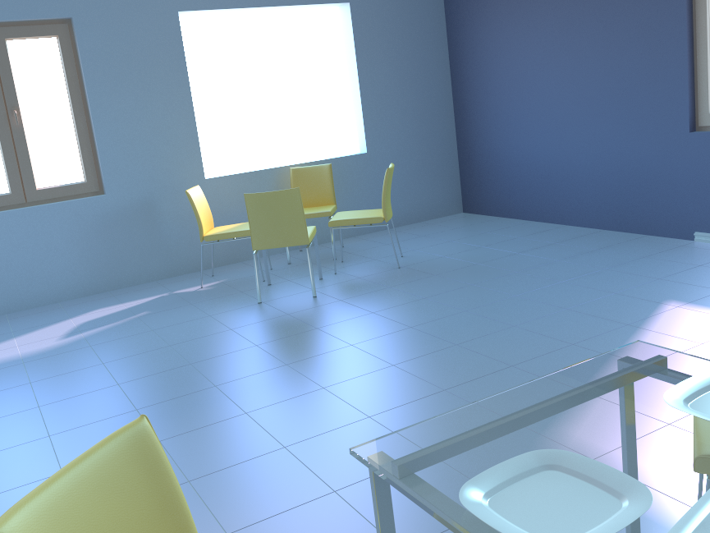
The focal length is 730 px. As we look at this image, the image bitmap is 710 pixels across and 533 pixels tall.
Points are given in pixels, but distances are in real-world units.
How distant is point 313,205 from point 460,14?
7.19ft

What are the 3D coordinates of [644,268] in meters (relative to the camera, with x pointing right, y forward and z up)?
(1.72, 4.32, -0.01)

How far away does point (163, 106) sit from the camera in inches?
215

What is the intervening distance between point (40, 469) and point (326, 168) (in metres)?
3.65

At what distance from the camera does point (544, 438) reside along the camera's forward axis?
1221 mm

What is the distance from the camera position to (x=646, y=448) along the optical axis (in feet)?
3.76

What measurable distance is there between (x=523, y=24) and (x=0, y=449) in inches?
187

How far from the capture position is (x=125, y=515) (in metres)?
1.14

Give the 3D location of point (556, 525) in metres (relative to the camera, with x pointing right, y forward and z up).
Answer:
(0.27, 0.97, -0.34)

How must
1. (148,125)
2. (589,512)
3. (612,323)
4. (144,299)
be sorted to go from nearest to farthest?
(589,512) → (612,323) → (144,299) → (148,125)

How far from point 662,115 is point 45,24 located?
4.28m

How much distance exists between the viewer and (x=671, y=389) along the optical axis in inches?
50.9

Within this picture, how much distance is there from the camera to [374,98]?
6.33m

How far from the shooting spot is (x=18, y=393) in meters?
3.50

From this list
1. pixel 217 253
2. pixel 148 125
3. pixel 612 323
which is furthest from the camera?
pixel 217 253

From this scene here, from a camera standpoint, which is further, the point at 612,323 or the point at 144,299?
the point at 144,299

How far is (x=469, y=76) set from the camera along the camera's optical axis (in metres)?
6.44

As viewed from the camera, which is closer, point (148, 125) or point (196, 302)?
point (196, 302)

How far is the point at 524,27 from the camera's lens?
5726 millimetres

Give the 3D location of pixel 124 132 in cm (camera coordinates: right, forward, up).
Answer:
(-170, 535, 99)

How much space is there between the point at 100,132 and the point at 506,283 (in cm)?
310

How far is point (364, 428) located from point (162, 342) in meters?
1.75

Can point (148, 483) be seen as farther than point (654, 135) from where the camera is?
No
